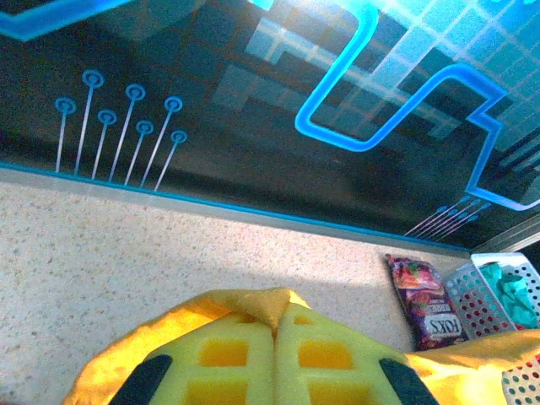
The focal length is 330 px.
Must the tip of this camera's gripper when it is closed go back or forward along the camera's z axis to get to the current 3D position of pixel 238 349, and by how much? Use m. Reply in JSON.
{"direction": "back", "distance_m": 0.022}

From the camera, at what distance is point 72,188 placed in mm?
364

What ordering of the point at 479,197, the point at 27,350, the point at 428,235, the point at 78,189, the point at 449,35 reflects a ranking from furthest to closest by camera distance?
the point at 428,235 > the point at 479,197 > the point at 78,189 > the point at 449,35 > the point at 27,350

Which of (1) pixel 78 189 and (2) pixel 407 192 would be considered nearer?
(1) pixel 78 189

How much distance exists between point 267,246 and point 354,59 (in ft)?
0.840

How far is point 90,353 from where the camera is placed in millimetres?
279

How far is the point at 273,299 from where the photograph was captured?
0.291ft

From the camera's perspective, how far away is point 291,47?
0.303 m

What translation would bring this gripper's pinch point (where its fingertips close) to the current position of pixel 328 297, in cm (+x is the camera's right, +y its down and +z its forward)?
(8.0, 9.8, 36.3)

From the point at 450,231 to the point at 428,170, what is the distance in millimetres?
266

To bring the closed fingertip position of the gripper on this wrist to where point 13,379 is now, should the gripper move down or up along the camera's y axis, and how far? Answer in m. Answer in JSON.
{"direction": "down", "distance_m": 0.099}

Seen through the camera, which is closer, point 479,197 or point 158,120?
point 158,120

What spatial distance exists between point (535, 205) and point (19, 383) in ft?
2.813

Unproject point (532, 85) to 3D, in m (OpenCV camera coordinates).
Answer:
(0.323, -0.143, 0.399)

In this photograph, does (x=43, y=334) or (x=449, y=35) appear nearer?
(x=43, y=334)

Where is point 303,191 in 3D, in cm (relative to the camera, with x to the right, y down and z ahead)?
(5.0, -1.6, 49.0)

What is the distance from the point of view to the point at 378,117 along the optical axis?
396 millimetres

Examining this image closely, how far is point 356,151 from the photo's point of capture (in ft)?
1.442

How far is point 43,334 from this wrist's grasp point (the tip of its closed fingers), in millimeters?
270

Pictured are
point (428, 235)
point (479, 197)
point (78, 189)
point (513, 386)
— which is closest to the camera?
point (78, 189)

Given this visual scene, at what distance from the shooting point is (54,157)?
13.99 inches

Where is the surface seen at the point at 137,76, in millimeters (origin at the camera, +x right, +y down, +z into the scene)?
(-121, -115, 299)

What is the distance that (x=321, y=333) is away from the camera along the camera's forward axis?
0.072 m

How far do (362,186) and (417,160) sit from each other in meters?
0.087

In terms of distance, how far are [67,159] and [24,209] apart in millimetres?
72

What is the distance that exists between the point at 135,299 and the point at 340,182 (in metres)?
0.317

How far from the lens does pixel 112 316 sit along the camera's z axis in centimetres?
30.4
